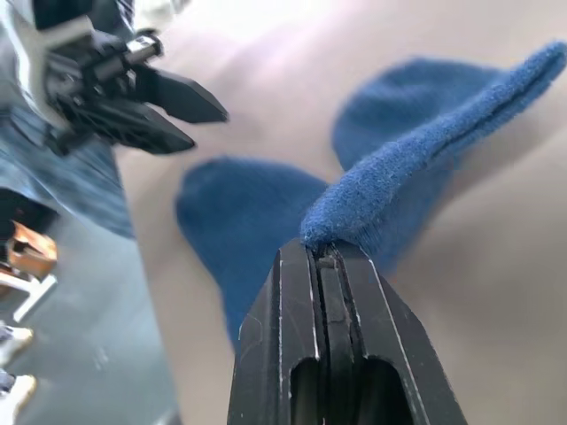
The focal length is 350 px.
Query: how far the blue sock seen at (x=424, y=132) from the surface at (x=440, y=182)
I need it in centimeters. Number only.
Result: 2.9
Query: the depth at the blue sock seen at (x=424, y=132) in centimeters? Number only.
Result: 12.2
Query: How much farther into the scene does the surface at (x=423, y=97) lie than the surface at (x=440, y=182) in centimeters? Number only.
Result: 3.6
